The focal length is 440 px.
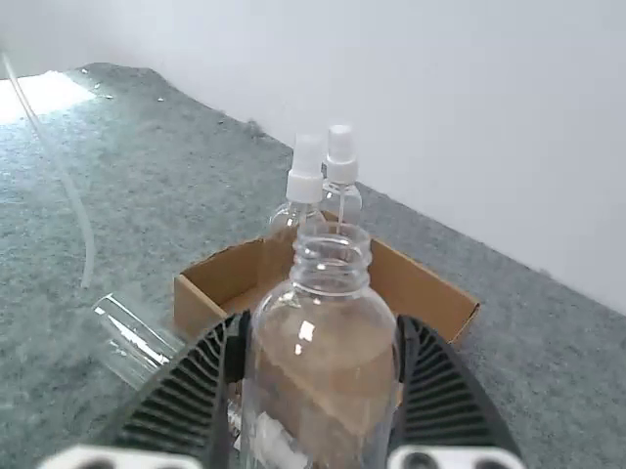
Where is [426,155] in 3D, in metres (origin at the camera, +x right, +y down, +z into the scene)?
(0.130, -0.099, 0.547)

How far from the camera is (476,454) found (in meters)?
0.075

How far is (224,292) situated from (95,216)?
16.0 cm

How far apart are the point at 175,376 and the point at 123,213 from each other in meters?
0.380

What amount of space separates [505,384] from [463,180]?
275mm

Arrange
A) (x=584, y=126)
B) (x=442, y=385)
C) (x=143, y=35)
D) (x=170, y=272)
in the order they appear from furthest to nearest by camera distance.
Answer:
(x=143, y=35), (x=584, y=126), (x=170, y=272), (x=442, y=385)

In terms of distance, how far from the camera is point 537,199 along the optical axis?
1.630 ft

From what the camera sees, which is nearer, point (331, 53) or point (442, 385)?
point (442, 385)

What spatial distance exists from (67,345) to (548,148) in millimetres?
473

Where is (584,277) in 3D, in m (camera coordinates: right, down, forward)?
(0.295, 0.047, 0.497)

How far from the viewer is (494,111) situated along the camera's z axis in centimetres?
48.2

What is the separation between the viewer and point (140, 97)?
683mm

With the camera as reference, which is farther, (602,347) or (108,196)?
(108,196)

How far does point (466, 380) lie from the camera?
95 millimetres

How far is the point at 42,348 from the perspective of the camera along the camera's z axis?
0.939 feet

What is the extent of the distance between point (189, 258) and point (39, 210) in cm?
14.7

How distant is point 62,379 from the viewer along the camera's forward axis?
272mm

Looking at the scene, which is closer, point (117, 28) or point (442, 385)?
point (442, 385)

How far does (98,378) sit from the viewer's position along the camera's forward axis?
27.8cm

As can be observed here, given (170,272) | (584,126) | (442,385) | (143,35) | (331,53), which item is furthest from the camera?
(143,35)

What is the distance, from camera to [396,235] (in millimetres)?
527

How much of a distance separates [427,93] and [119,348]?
0.415 m

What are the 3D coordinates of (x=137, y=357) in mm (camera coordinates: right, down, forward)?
(-124, 82, 297)
